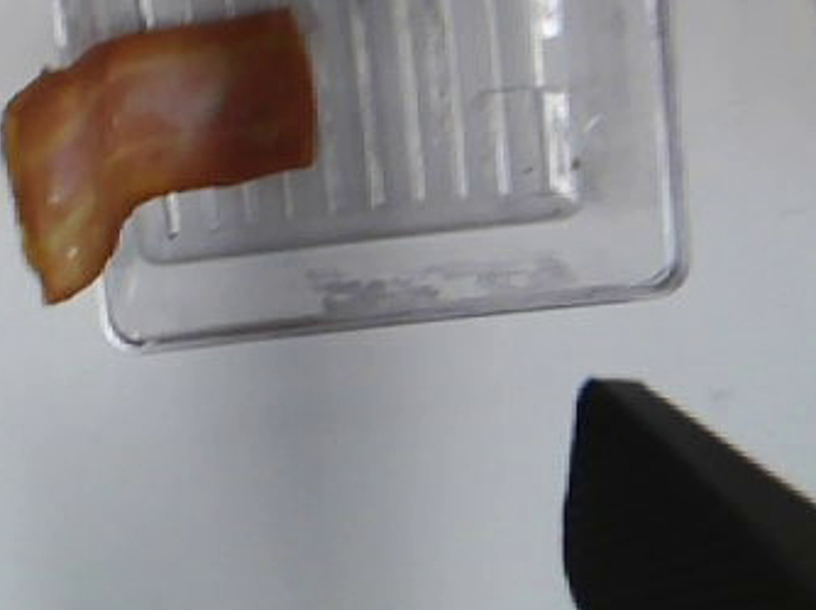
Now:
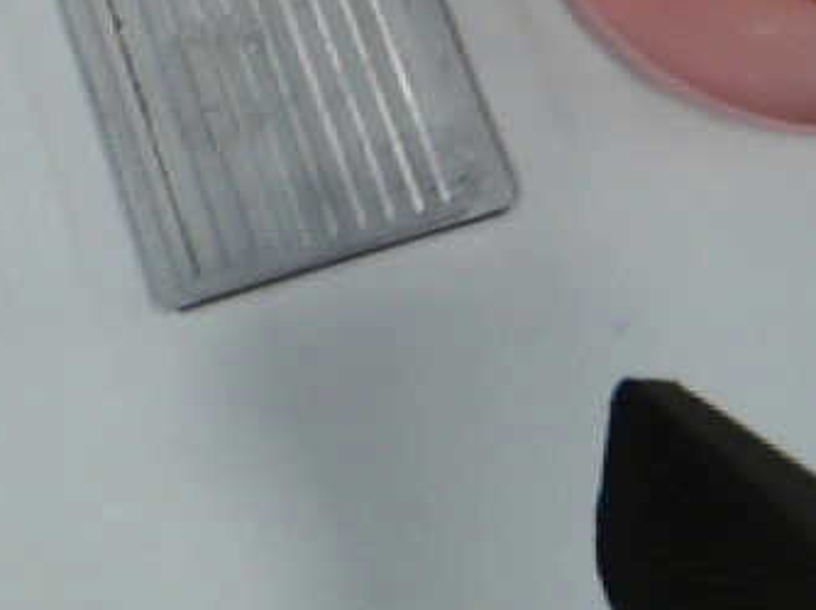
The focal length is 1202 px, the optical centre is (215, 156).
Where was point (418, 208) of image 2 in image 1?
[503, 192]
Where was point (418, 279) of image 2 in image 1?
[477, 293]
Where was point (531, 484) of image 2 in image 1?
[552, 573]
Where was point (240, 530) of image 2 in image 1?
[167, 571]
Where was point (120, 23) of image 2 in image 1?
out of view
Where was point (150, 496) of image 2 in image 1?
[53, 512]
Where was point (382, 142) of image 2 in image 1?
[475, 91]
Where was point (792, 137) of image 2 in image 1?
out of view
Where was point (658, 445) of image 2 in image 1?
on the gripper
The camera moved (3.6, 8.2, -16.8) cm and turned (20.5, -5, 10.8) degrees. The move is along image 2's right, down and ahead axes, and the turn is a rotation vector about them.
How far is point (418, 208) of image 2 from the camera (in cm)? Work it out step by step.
In image 1: (503, 192)
Lens distortion: small
Corrected for the turn = (503, 192) rotated by (-20.5, 5, -10.8) degrees = (687, 578)
Disparity in y = 578 - 208 = 370 px
Pixels from centre = 578 - 156 = 422 px
Depth = (focal length × move down - pixels from centre × move ahead) / disparity = (1202 × 8.2 - 422 × (-16.8)) / 370 = (9856.4 - (-7089.6)) / 370 = 16946 / 370 = 45.8 cm
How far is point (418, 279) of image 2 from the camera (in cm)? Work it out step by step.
In image 1: (477, 293)
Lens distortion: small
Corrected for the turn = (477, 293) rotated by (-20.5, 5, -10.8) degrees = (693, 703)
Disparity in y = 703 - 279 = 424 px
Pixels from centre = 703 - 156 = 547 px
Depth = (focal length × move down - pixels from centre × move ahead) / disparity = (1202 × 8.2 - 547 × (-16.8)) / 424 = (9856.4 - (-9189.6)) / 424 = 19046 / 424 = 44.9 cm
